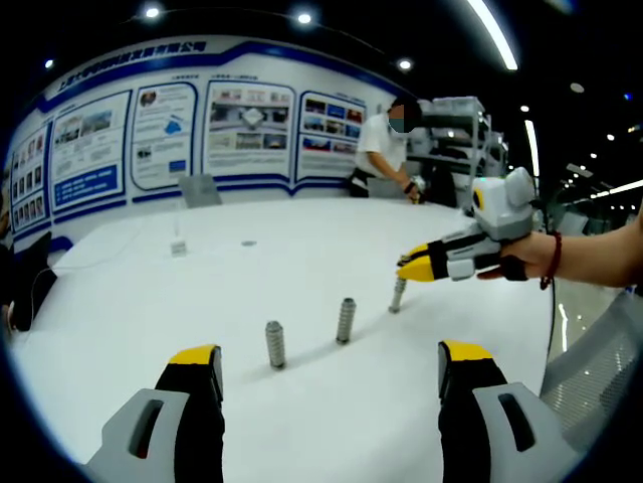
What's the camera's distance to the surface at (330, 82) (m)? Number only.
2.03

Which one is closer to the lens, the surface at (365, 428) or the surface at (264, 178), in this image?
surface at (365, 428)

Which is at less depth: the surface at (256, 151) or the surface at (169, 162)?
surface at (169, 162)

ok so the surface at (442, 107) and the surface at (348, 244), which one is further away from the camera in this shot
surface at (442, 107)

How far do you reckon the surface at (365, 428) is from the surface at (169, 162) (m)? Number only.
2.26

